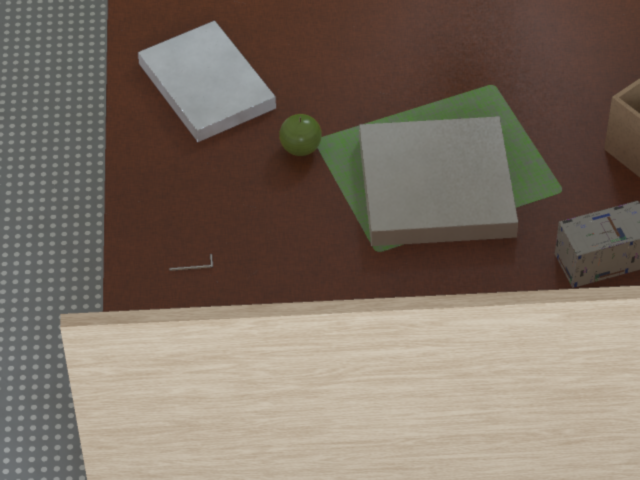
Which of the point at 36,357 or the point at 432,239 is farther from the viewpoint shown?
the point at 36,357

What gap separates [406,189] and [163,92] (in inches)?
17.84

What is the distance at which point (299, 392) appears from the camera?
2.604 metres

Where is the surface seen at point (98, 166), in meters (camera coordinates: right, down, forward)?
(-0.446, -0.148, 4.062)

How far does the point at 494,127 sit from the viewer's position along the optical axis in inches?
125.50

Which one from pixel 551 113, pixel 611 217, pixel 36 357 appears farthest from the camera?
pixel 36 357

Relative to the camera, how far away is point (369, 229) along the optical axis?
310.0cm

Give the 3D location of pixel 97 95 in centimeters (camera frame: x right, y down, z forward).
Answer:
(-46.2, -30.0, 418.7)

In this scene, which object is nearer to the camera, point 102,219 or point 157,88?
point 157,88

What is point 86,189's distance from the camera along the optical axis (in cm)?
402.3

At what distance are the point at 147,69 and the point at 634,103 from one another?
2.595ft

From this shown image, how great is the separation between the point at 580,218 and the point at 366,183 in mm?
338

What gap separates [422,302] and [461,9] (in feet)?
3.408

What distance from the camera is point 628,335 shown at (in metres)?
2.549

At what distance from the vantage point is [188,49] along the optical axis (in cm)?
331.5

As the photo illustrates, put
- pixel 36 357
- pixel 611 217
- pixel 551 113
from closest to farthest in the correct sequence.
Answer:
pixel 611 217
pixel 551 113
pixel 36 357

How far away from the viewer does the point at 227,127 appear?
10.615 ft

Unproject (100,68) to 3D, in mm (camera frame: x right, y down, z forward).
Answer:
(-461, -360, 4236)

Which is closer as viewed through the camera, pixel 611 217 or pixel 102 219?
pixel 611 217

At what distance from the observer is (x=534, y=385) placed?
262.2 centimetres

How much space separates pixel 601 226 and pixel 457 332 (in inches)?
21.95

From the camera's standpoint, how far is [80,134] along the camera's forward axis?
13.509 ft

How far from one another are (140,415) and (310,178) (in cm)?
67.3
